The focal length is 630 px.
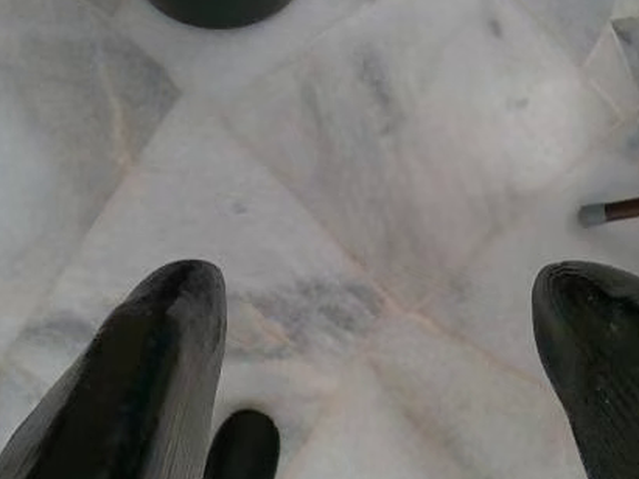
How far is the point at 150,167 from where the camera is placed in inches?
28.13

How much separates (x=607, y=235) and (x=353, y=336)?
0.316 metres

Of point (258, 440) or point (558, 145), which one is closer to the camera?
point (258, 440)

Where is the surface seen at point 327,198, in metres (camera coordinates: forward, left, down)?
(0.707, -0.007, -0.046)

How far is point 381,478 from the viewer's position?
0.666 meters

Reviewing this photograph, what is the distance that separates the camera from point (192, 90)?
28.87 inches

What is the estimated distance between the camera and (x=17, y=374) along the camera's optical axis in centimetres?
66.2

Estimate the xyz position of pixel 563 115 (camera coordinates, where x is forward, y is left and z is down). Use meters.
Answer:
(0.755, -0.285, -0.145)

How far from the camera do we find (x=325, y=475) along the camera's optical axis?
0.661m

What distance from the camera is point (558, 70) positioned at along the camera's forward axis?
0.763m

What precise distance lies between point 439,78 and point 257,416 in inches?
17.03

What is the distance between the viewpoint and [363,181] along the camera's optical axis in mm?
714

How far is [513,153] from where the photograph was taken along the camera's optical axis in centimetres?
74.1

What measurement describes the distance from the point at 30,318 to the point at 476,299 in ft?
1.600

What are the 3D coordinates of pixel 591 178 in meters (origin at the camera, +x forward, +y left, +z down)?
(0.748, -0.313, -0.071)

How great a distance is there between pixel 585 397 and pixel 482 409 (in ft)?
2.089

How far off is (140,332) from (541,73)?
774 millimetres

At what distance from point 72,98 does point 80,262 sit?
19.2 centimetres

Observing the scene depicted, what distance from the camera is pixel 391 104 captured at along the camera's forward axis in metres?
0.733
